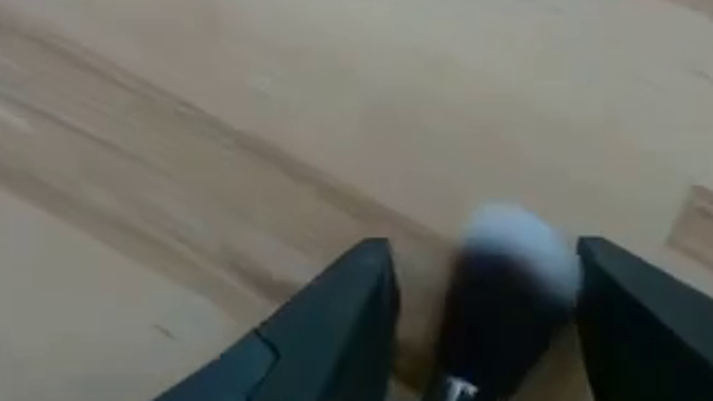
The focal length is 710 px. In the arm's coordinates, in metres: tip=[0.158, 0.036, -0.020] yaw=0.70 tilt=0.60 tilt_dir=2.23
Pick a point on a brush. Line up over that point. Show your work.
Brush: at (500, 286)
Going straight down, the gripper lands at: (493, 272)
Gap right in the picture: about 0.000 m
Gap up in the picture: about -0.003 m
Picture right, in the arm's axes = (cos(yaw), sin(yaw)) = (cos(0.70), sin(0.70)) = (0.765, 0.644)
Picture up, in the arm's axes = (-sin(yaw), cos(yaw)) = (-0.644, 0.765)
Move = gap right * picture right + gap up * picture up = 0.000 * (0.765, 0.644) + (-0.003) * (-0.644, 0.765) = (0.002, -0.002) m
New position = tip + move = (0.158, 0.036) + (0.002, -0.002) = (0.160, 0.034) m
Length of the move = sqrt(0.002^2 + (-0.002)^2) = 0.003 m
Already lined up (within 0.02 m)? 0.003 < 0.02, so yes
